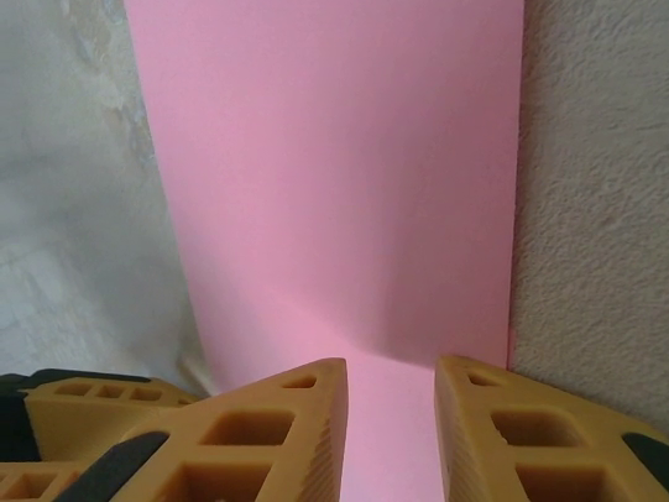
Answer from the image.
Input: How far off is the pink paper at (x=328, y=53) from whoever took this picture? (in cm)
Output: 8.1
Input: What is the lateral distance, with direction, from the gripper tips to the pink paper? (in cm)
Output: left by 1.2
